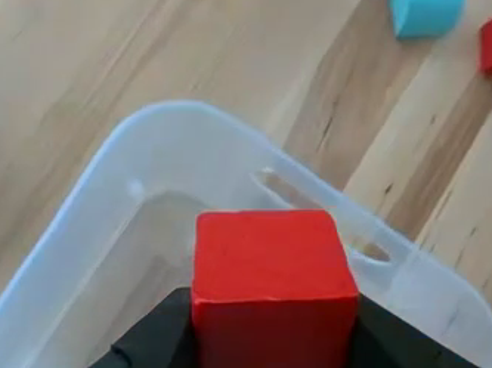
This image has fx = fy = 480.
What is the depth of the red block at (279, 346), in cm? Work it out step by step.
True span ≈ 2.7 cm
Opposite edges: (198, 348), (345, 346)
Apparent span = √((345 − 198)² + (348 − 346)²) = 147 px
Depth = focal length × true span / apparent span = 480 × 2.7 / 147 = 8.8 cm
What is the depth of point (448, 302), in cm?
23.1
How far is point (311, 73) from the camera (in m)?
0.229
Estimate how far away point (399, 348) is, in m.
0.076
